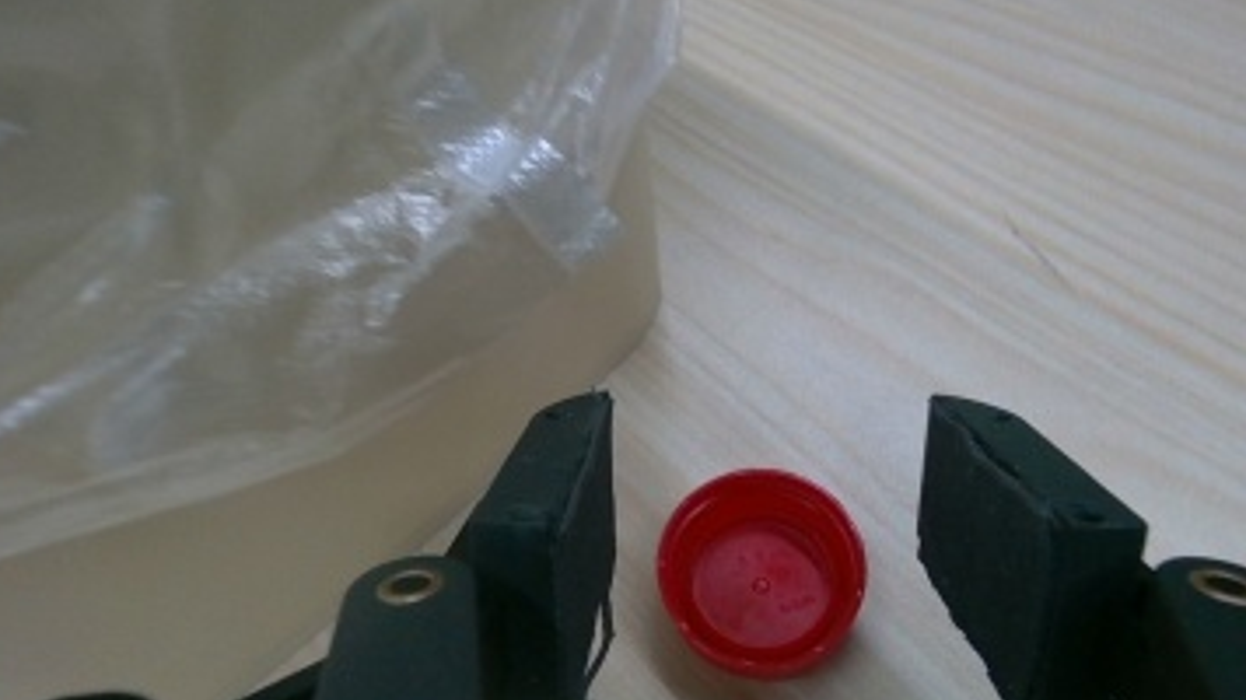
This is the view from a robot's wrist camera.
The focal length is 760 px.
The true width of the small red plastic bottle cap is 1.3 inches.
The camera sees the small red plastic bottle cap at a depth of 5.0 inches.
